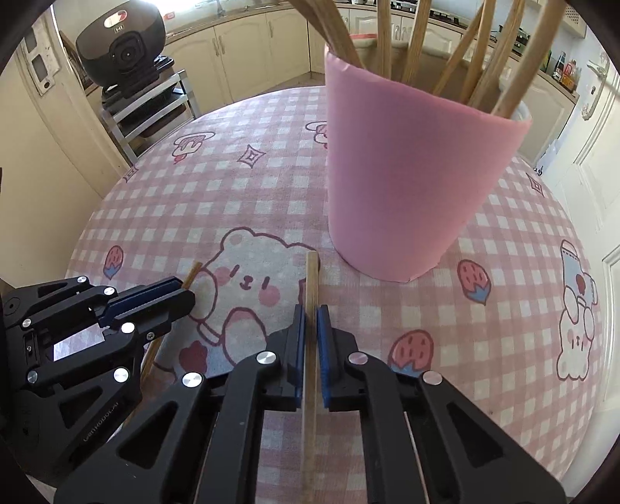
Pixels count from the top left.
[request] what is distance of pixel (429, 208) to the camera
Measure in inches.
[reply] 3.0 inches
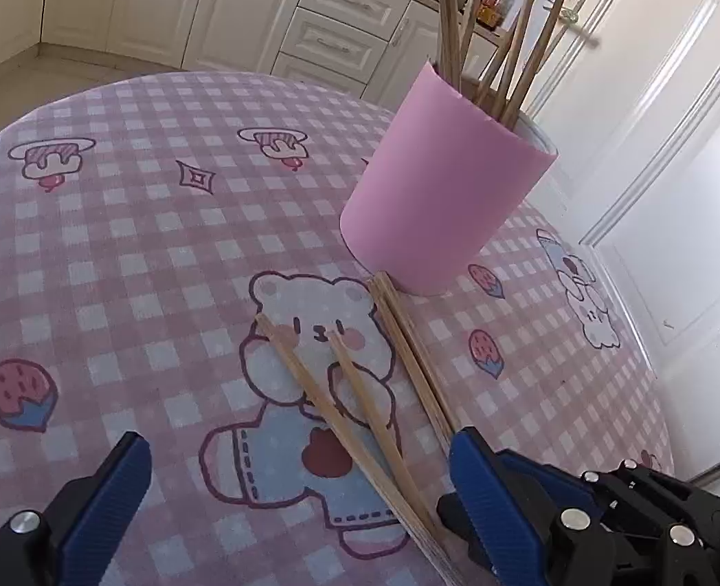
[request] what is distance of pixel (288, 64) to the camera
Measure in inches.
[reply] 64.0 inches
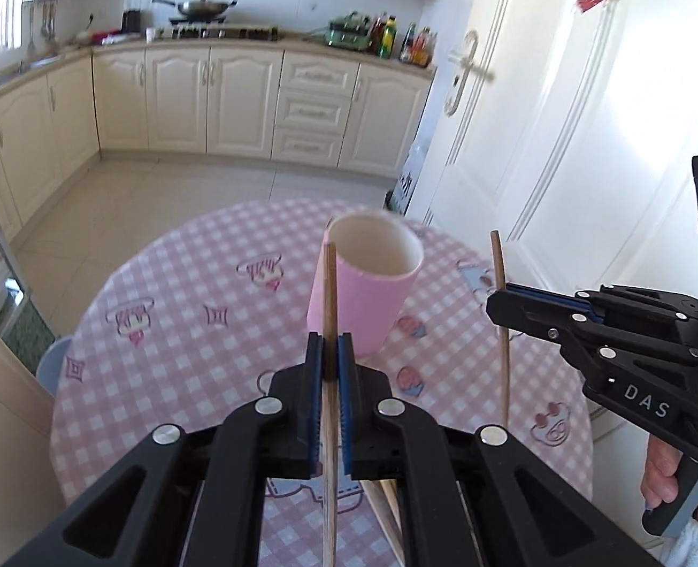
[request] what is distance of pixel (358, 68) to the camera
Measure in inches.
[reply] 57.6 inches
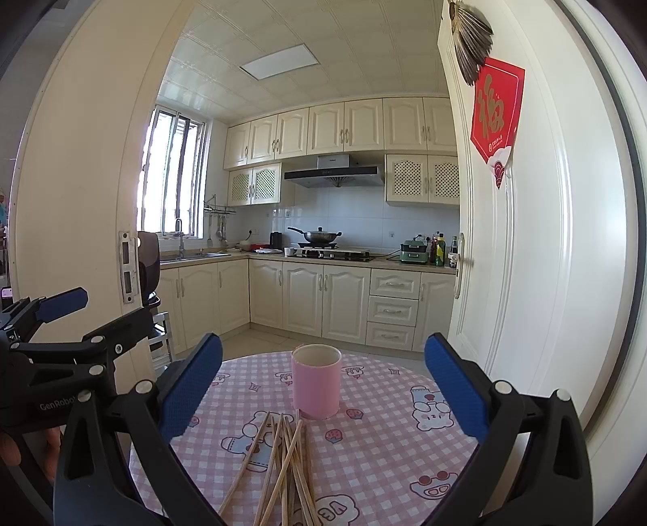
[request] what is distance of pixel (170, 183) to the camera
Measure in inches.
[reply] 82.6 inches
